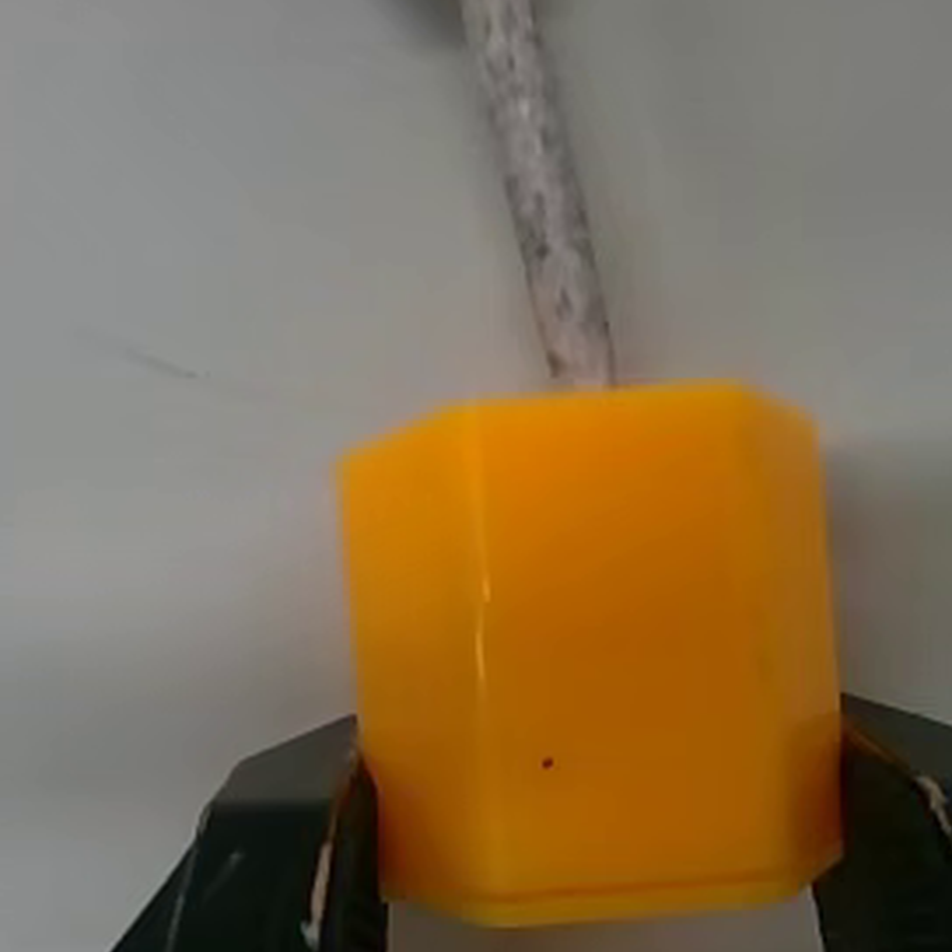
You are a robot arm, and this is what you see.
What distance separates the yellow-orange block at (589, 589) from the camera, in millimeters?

The estimated depth of the yellow-orange block at (589, 589) from the camera is 77 millimeters.

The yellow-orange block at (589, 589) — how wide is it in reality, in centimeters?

The real width of the yellow-orange block at (589, 589) is roughly 3.0 centimeters.

